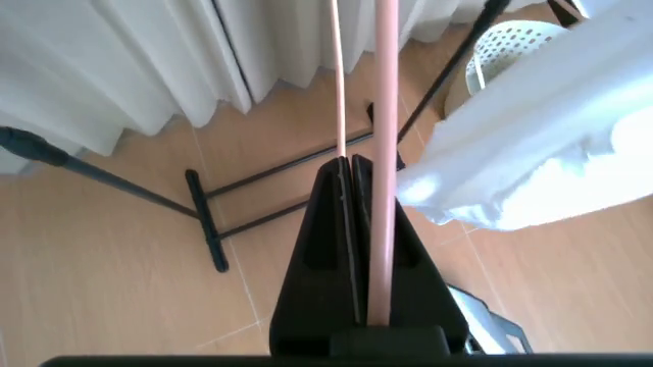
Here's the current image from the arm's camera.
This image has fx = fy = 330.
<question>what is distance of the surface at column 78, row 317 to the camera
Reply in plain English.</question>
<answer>Maybe 112.7 cm.</answer>
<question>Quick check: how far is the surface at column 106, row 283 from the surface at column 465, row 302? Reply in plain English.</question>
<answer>They're about 118.3 cm apart.</answer>
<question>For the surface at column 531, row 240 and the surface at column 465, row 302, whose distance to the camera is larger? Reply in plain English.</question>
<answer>The surface at column 531, row 240 is the farther one.</answer>
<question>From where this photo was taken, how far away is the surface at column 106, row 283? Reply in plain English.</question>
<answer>115.6 cm or so.</answer>
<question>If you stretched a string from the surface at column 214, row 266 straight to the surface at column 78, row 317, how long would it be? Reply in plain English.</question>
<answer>48.1 cm</answer>
